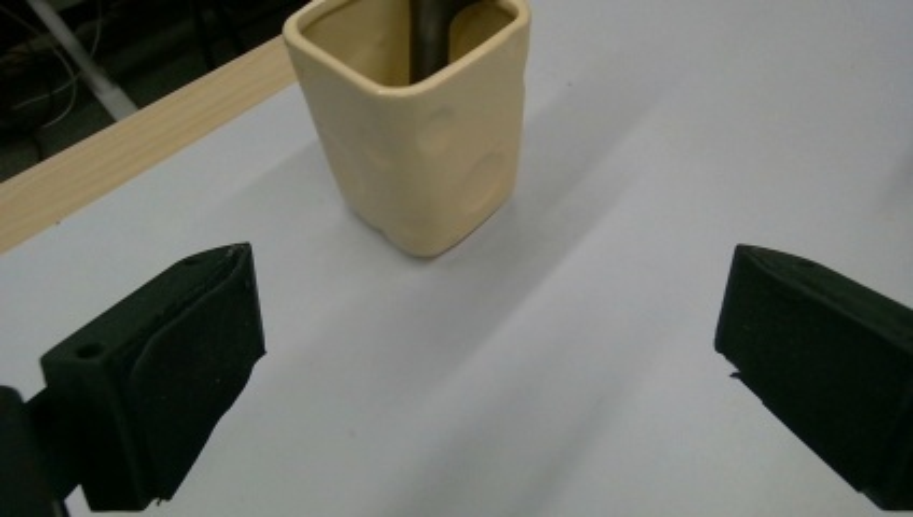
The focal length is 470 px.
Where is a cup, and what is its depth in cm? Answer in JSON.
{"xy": [431, 130], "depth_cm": 17.8}
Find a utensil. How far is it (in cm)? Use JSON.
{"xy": [436, 37], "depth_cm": 21.1}
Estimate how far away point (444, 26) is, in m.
0.209
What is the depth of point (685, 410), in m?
0.203
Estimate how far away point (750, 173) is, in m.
0.276
